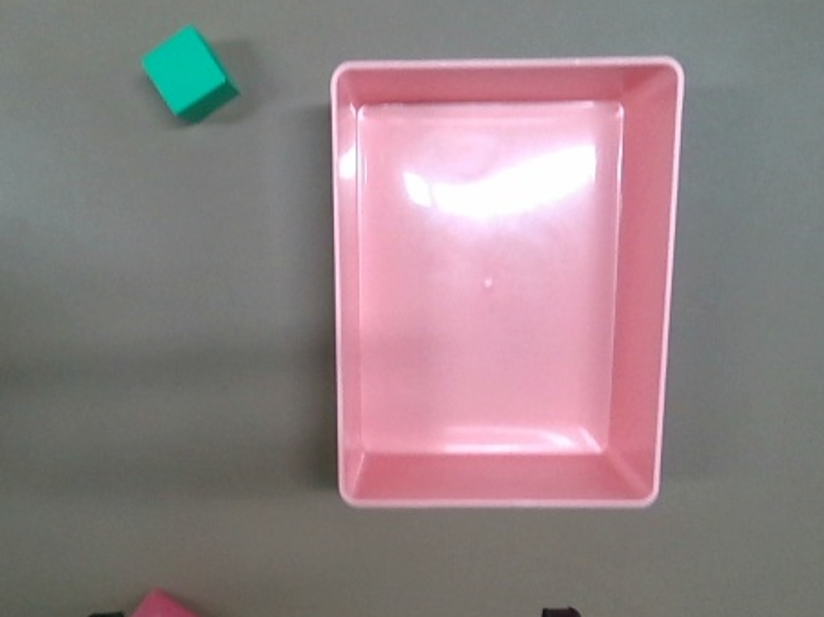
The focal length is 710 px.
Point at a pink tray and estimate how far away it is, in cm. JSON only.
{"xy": [505, 189], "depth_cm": 58.2}
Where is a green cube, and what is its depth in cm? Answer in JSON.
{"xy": [193, 84], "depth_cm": 53.1}
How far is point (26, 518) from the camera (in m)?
0.656
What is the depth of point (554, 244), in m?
0.588
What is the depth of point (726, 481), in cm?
62.1
